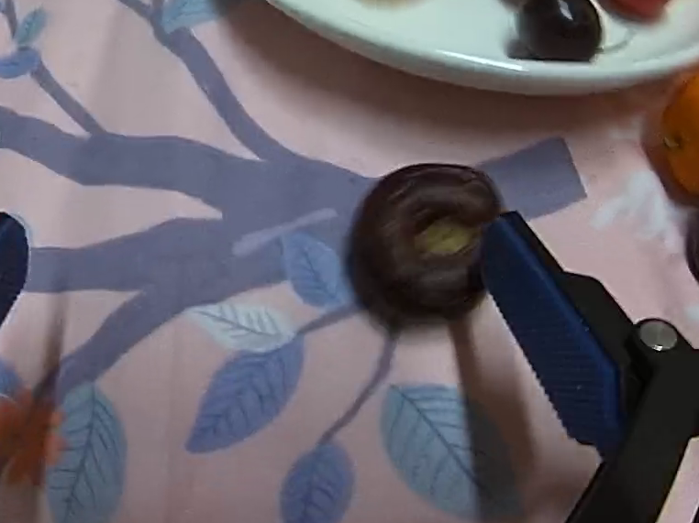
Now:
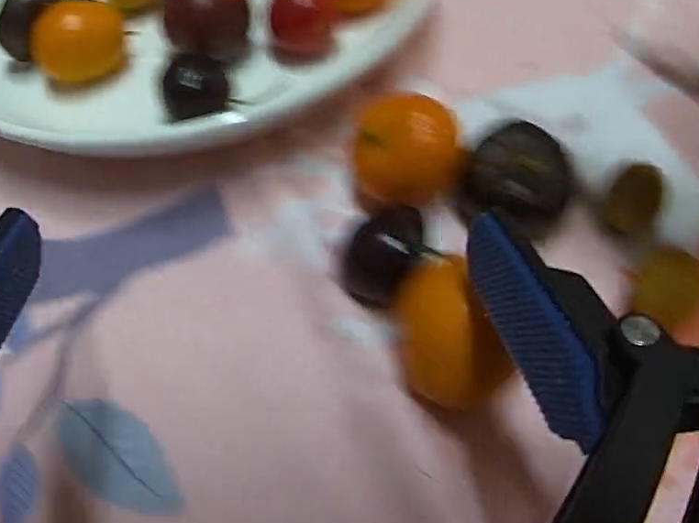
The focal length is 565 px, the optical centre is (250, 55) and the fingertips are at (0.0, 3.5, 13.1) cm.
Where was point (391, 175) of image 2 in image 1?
out of view
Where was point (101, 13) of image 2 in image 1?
out of view
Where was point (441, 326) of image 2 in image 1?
out of view
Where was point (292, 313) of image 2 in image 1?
[647, 293]
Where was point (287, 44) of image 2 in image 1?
out of view
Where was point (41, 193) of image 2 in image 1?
[352, 116]
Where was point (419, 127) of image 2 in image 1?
out of view
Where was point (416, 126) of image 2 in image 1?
out of view
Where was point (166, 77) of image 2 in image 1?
[531, 3]
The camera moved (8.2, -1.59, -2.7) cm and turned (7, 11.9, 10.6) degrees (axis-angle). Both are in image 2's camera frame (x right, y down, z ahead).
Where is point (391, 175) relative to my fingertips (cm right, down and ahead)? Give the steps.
Match in image 1: out of view, so can't triangulate
Depth ≈ 16.7 cm
Right of the camera ≈ 4.3 cm
Down from the camera ≈ 3.7 cm
Offset = (right, down, depth) - fingertips = (4.3, 3.7, 16.7) - (0.0, 3.5, 13.1) = (4.3, 0.2, 3.6) cm
Between the fingers? no
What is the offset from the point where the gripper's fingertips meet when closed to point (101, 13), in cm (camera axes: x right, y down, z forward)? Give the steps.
Match in image 1: out of view, so can't triangulate
Depth ≈ 23.3 cm
Right of the camera ≈ -6.3 cm
Down from the camera ≈ -1.8 cm
Offset = (right, down, depth) - fingertips = (-6.3, -1.8, 23.3) - (0.0, 3.5, 13.1) = (-6.3, -5.3, 10.2) cm
Between the fingers? no
